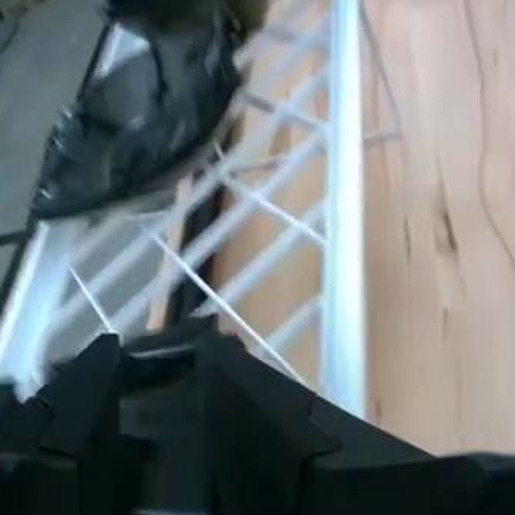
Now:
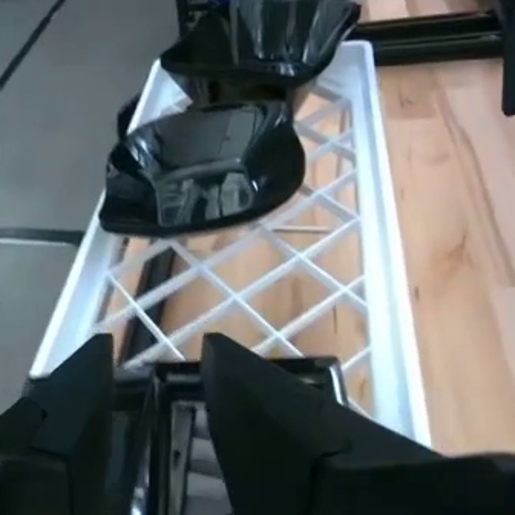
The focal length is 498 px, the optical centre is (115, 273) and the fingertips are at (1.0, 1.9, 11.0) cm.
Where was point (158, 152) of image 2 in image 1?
[85, 113]
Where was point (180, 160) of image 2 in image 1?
[120, 115]
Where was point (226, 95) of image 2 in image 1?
[175, 24]
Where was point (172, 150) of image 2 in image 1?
[107, 107]
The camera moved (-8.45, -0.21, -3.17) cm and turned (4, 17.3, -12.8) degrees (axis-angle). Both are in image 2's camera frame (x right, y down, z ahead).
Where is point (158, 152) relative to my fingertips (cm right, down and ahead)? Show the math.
In image 1: (85, 113)
Lens distortion: small
Corrected for the turn = (85, 113) rotated by (-4, -17.3, 12.8) degrees = (-35, 123)
Shift in x = -35 - 158 = -193 px
Pixels from centre = -35 - 115 = -150 px
Depth = (focal length * move right - pixels from centre * move ahead) / shift = (498 * (-8.45) - (-150) * (-3.17)) / (-193) = (-4208.1 - 475.5) / (-193) = -4683.6 / (-193) = 24.3 cm
Right of the camera = (x - centre x) * depth / focal length = (158 - 115) * 24.3 / 498 = 2.1 cm
Down from the camera = (y - centre y) * depth / focal length = (152 - 273) * 24.3 / 498 = -5.9 cm
From the fingertips = (right, down, depth) - fingertips = (2.1, -5.9, 24.3) - (1.0, 1.9, 11.0) = (1.1, -7.8, 13.3) cm
Would closing now pinch that exact spot? no
